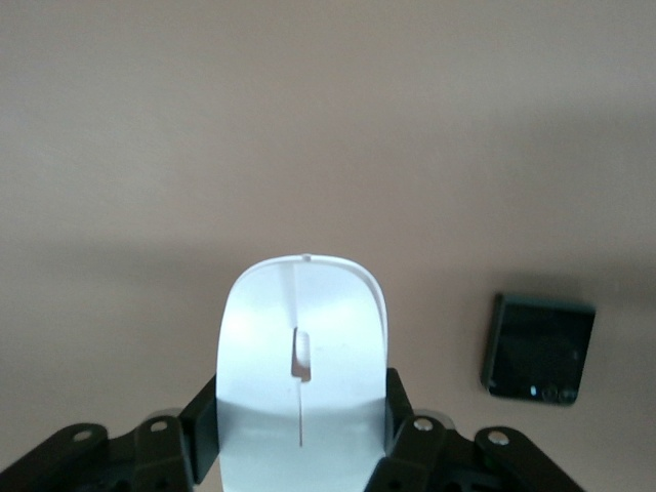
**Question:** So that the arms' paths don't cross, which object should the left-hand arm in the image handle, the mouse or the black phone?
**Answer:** the mouse

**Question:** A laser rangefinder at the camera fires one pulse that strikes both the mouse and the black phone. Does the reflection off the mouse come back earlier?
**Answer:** yes

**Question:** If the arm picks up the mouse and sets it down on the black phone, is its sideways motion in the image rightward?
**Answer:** yes

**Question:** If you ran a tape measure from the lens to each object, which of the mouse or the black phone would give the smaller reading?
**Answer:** the mouse

